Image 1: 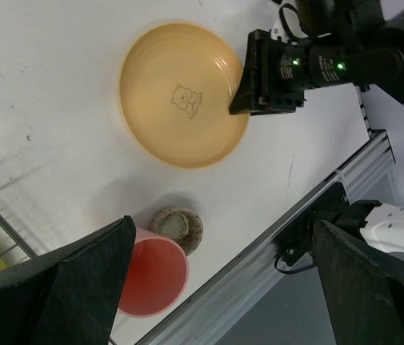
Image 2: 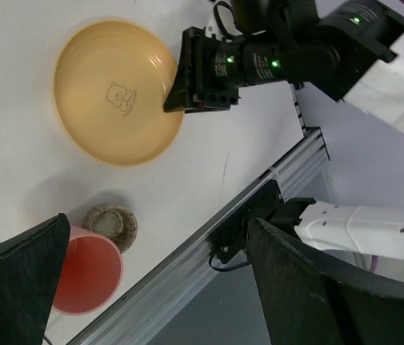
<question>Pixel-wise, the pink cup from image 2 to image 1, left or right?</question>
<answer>Right.</answer>
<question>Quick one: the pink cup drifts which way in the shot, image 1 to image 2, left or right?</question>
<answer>Left.</answer>
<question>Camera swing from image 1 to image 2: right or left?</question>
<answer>Right.</answer>
